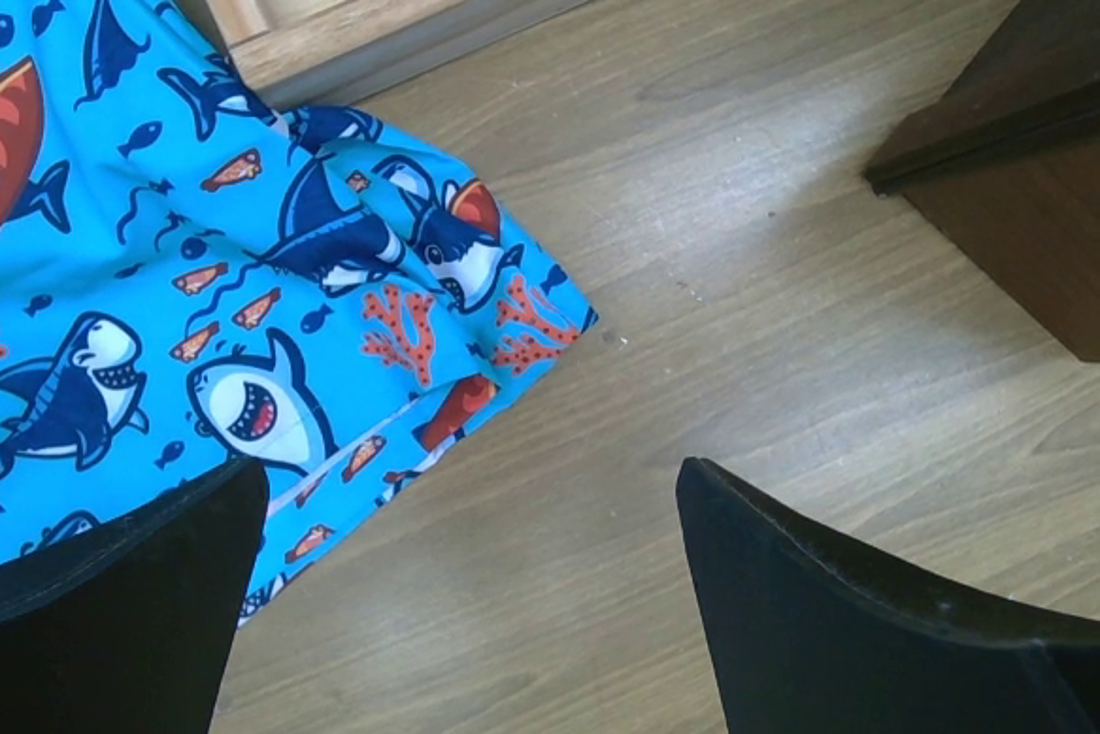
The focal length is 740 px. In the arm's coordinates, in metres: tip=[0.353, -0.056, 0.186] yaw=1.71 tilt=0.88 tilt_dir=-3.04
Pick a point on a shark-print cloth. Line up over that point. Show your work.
Shark-print cloth: pixel (159, 278)
Where the gripper would land: (468, 430)
Error right in the picture ≈ -0.128 m
Error up in the picture ≈ 0.062 m
Picture right, in the arm's axes = (cos(yaw), sin(yaw)) = (cos(1.71), sin(1.71)) = (-0.139, 0.990)
Picture up, in the arm's axes = (-sin(yaw), cos(yaw)) = (-0.990, -0.139)
Move = error right × picture right + error up × picture up = -0.128 × (-0.139, 0.990) + 0.062 × (-0.990, -0.139) = (-0.044, -0.135) m
New position = tip + move = (0.353, -0.056) + (-0.044, -0.135) = (0.309, -0.191) m
Distance to move = √((-0.044)² + (-0.135)²) = 0.142 m
Lined up already (within 0.02 m)? 0.142 ≥ 0.02, so no
